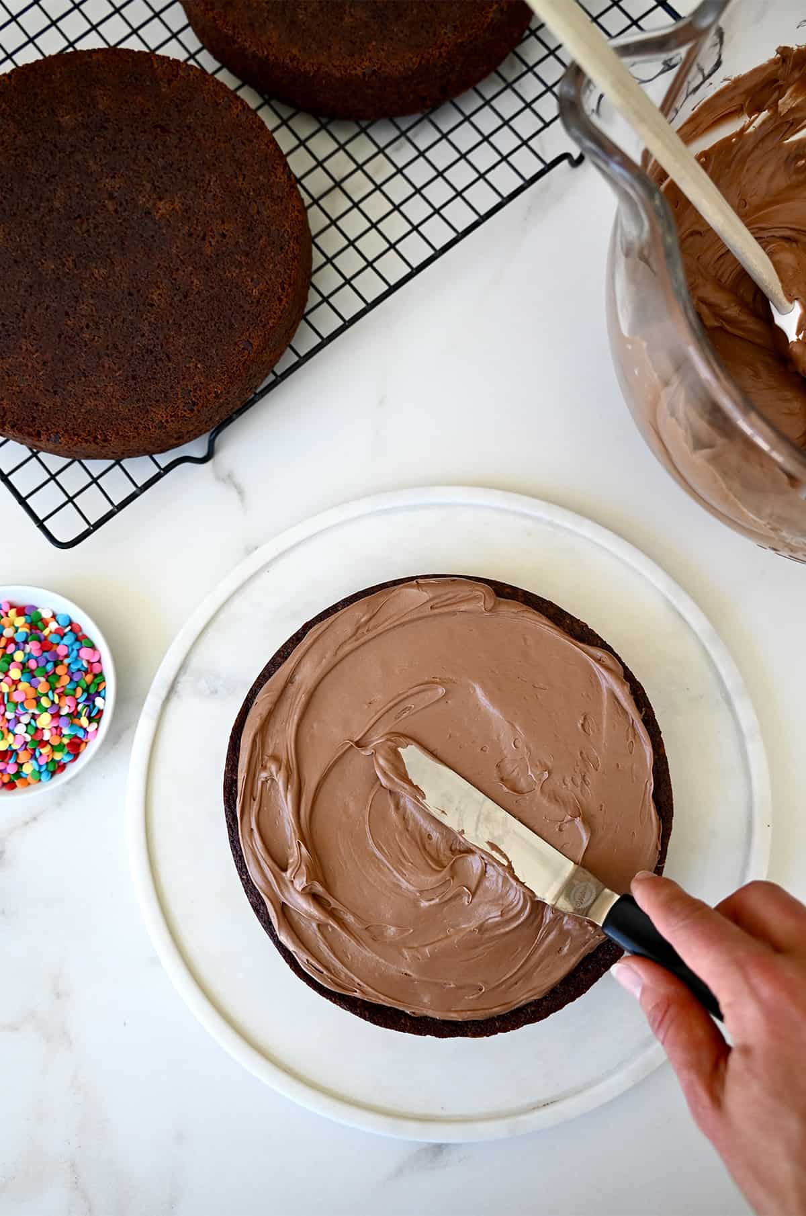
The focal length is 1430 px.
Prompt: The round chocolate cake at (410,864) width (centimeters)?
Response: Around 20.7 cm across.

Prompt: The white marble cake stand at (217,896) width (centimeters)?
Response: Around 29.2 cm across.

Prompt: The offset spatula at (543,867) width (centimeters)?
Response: Around 2.1 cm across.

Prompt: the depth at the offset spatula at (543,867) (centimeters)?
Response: Approximately 62.2 cm.

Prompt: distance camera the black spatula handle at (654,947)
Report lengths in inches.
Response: Its depth is about 22.7 in.

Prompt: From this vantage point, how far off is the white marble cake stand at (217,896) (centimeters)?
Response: Depth: 69.1 cm.

